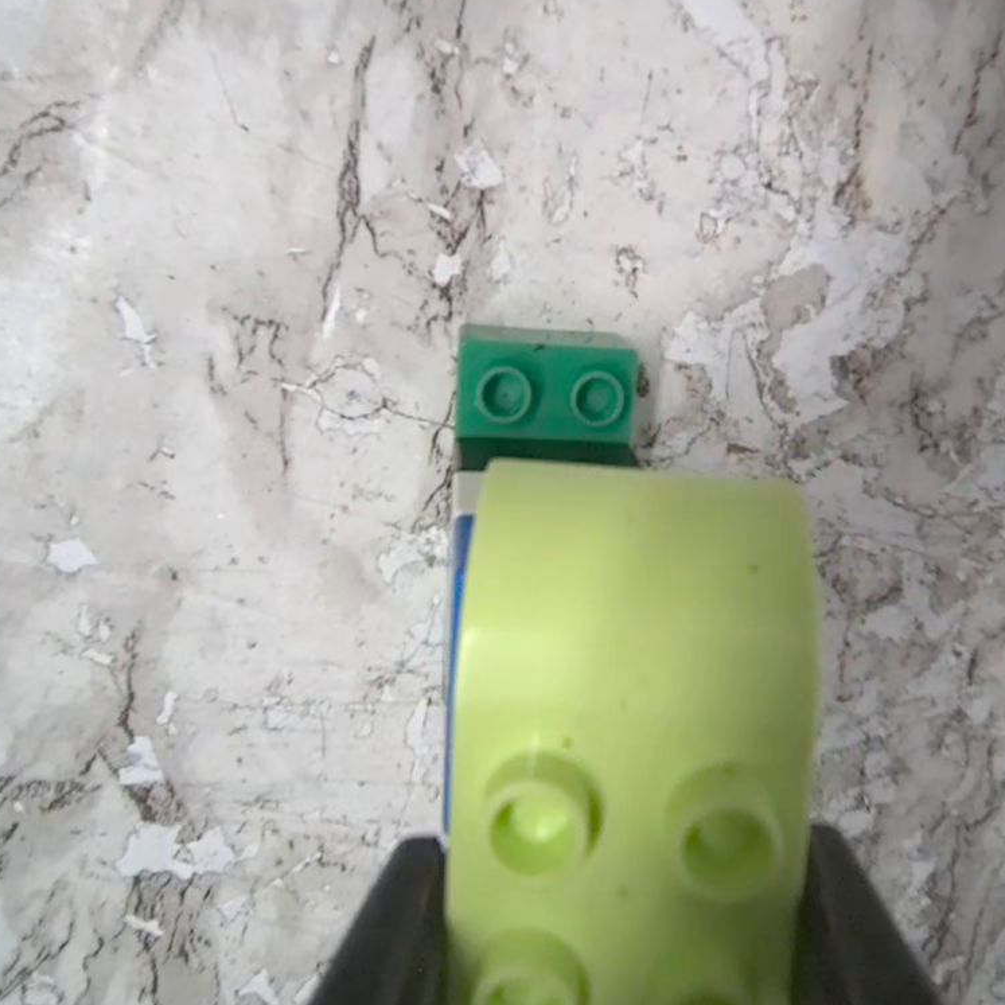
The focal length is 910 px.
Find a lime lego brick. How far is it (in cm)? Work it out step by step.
Position in the image: (634, 688)
Edge pixels: (451, 754), (810, 787)
Span in pixels = sqrt((810 - 451)^2 + (787 - 754)^2) = 361 px
Physical span: about 3.0 cm
Depth = focal length * physical span / span in pixels = 910 * 3.0 / 361 = 7.6 cm
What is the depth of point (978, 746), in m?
0.21
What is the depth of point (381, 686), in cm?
18.3
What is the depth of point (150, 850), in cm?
18.1
